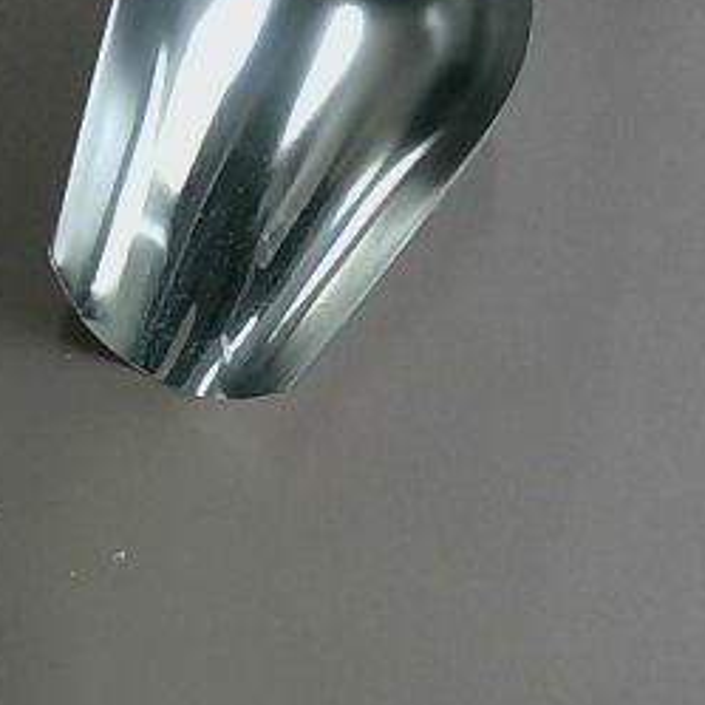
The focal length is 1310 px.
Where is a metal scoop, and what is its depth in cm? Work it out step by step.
Position in the image: (290, 89)
Opposite edges: (108, 10), (486, 136)
Size in the image = sqrt((486 - 108)^2 + (136 - 10)^2) = 398 px
Real size ≈ 9.8 cm
Distance from the camera = focal length * real size / size in the image = 1310 * 9.8 / 398 = 32.3 cm
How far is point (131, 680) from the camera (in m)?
0.343
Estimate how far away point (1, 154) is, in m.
0.344
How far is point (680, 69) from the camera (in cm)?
36.0
